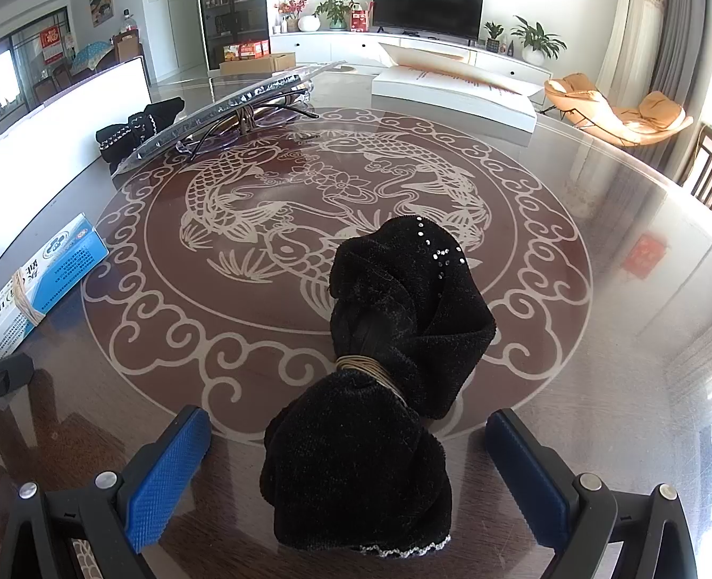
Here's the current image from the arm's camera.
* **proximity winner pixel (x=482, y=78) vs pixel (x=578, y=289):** pixel (x=578, y=289)
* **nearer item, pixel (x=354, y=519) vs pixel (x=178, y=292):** pixel (x=354, y=519)
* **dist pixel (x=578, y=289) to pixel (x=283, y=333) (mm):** 163
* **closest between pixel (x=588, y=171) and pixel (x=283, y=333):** pixel (x=283, y=333)
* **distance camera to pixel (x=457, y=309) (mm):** 102
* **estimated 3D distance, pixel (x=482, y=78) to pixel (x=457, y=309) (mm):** 426
